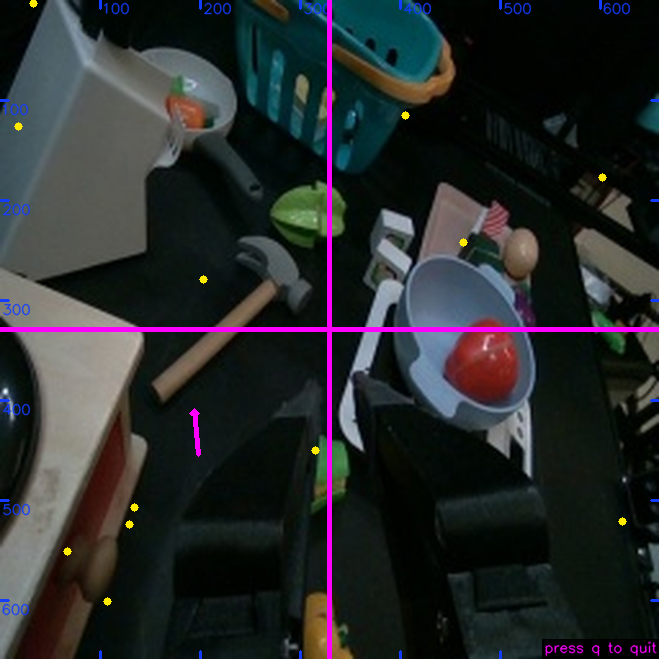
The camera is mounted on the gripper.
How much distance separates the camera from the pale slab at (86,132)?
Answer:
The camera is 234 mm from the pale slab at (86,132).
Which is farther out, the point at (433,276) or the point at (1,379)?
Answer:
The more distant is the point at (433,276).
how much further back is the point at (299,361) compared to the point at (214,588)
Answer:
240 mm.
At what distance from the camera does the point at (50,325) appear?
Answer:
Maybe 166 mm.
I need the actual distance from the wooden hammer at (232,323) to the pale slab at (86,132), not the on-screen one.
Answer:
Roughly 124 mm.
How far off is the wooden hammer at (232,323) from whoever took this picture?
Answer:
Depth: 291 mm.
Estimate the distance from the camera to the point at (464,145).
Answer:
Around 538 mm.
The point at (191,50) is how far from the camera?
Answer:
Looks like 436 mm.
